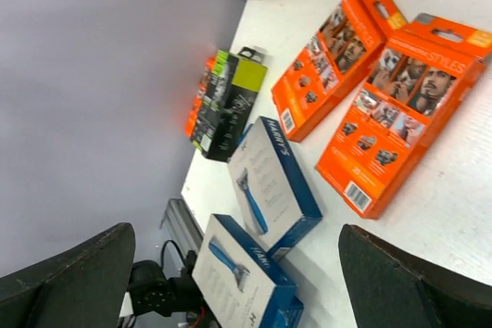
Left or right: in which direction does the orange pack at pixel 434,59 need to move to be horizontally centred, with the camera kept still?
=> left
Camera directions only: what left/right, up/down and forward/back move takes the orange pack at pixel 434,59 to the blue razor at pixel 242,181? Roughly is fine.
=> left: 17cm / down: 11cm / forward: 24cm
